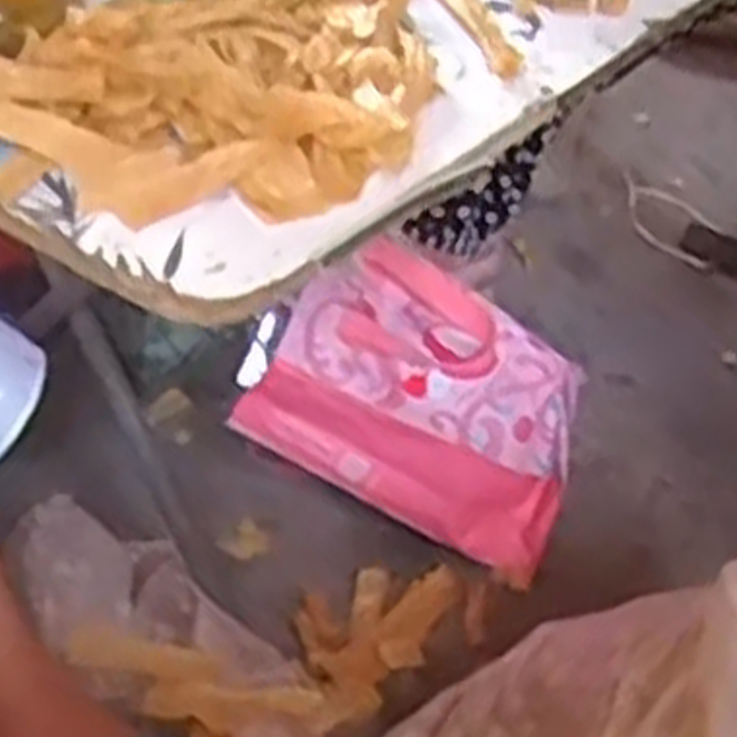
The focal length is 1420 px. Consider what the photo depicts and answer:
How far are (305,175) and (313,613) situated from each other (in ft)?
1.630

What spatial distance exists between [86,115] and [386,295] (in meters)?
0.463

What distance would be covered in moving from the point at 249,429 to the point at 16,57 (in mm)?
442

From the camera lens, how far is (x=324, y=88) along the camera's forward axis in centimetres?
73.1

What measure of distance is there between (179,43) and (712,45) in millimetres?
1097

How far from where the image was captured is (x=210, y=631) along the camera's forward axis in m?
1.042

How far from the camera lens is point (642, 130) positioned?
167.2cm

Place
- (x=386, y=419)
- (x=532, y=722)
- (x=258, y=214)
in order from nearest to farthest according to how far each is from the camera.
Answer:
(x=258, y=214) → (x=532, y=722) → (x=386, y=419)

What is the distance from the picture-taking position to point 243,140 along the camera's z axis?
26.79 inches

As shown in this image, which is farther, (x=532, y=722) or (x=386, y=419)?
(x=386, y=419)

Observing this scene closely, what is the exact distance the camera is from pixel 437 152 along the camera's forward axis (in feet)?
2.334

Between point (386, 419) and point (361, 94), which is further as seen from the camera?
point (386, 419)

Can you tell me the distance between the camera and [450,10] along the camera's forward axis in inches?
32.49

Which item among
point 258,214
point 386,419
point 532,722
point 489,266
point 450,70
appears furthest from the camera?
point 489,266

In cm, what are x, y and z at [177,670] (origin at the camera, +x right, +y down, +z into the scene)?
(-12.8, 20.3, 99.0)

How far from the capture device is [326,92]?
72.6 centimetres

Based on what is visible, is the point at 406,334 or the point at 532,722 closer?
the point at 532,722

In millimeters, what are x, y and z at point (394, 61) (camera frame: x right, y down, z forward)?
(14, -162, 743)

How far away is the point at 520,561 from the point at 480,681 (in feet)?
0.741

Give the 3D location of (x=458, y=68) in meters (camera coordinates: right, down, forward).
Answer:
(0.049, -0.165, 0.776)

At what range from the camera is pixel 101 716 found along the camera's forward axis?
93.7 cm

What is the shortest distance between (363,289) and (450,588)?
0.245m

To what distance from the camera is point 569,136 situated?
1.581 metres
